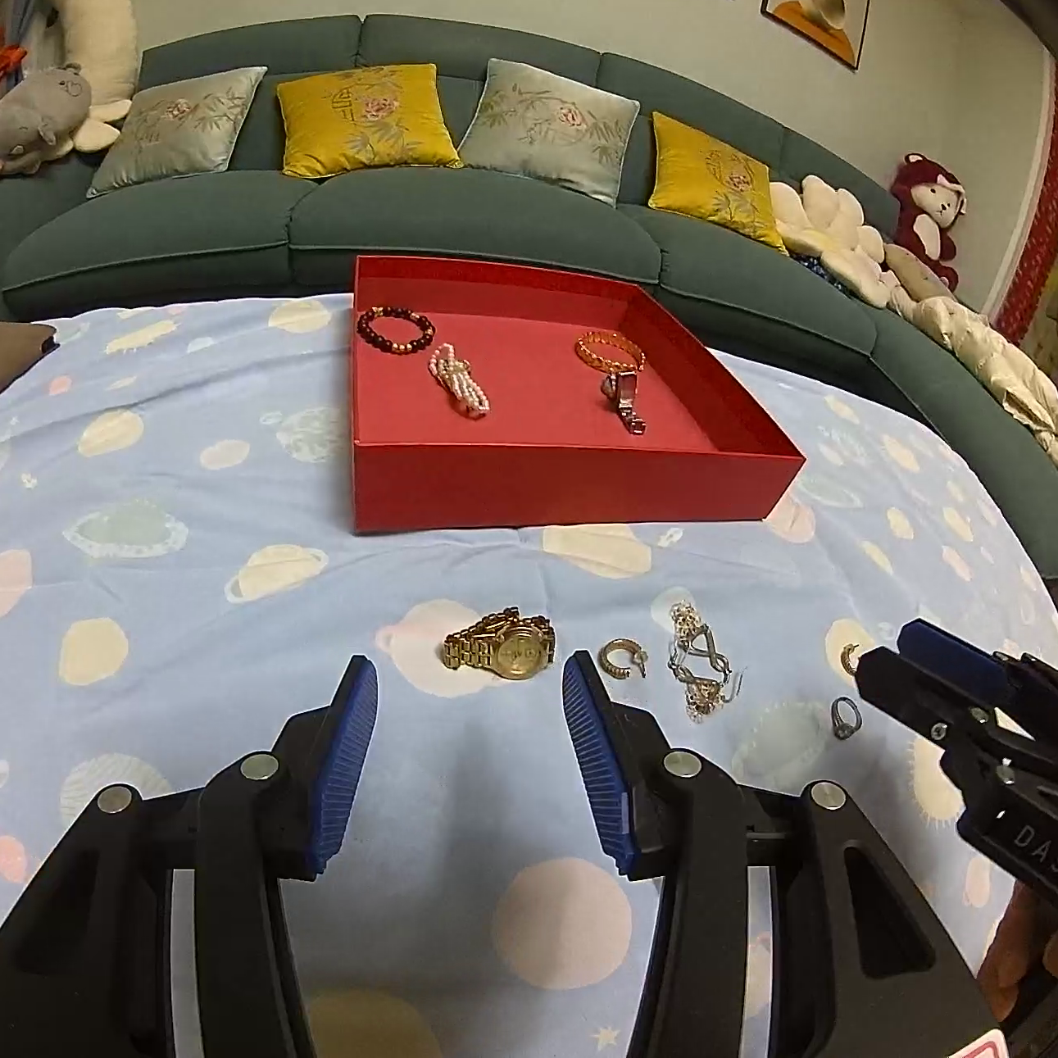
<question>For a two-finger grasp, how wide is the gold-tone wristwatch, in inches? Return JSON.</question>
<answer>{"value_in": 1.0}</answer>
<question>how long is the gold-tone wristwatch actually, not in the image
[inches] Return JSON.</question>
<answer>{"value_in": 1.6}</answer>
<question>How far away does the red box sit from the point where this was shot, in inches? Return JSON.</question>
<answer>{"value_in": 8.0}</answer>
